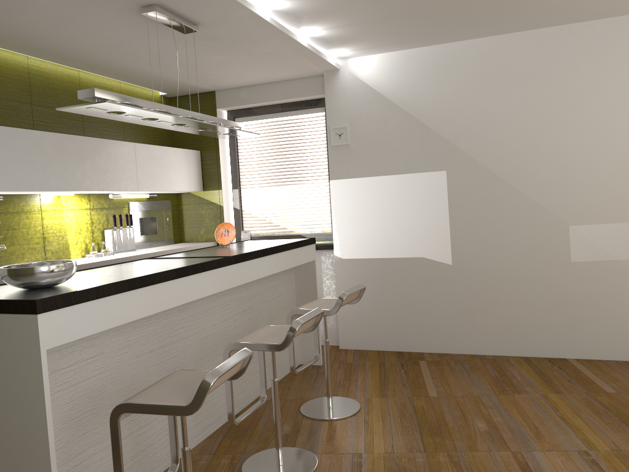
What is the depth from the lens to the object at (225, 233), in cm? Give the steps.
Opposite edges: (225, 222), (225, 245)
Real span across the view ≈ 18.2 cm
Span in pixels = 245 - 222 = 23 px
Focal length ≈ 540 px
Depth = focal length · real span / span in pixels = 540 · 18.2 / 23 = 427.3 cm
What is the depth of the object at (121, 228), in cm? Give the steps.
Opposite edges: (120, 214), (122, 242)
Real span across the view ≈ 25.5 cm
Span in pixels = √((122 - 120)² + (242 - 214)²) = 28 px
Depth = focal length · real span / span in pixels = 540 · 25.5 / 28 = 491.8 cm
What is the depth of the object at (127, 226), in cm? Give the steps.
Opposite edges: (126, 213), (128, 239)
Real span across the view ≈ 23.9 cm
Span in pixels = √((128 - 126)² + (239 - 213)²) = 26 px
Depth = focal length · real span / span in pixels = 540 · 23.9 / 26 = 496.4 cm
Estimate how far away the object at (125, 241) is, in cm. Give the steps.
Opposite edges: (104, 241), (134, 241)
Real span across the view ≈ 27.2 cm
Span in pixels = 134 - 104 = 30 px
Depth = focal length · real span / span in pixels = 540 · 27.2 / 30 = 489.6 cm
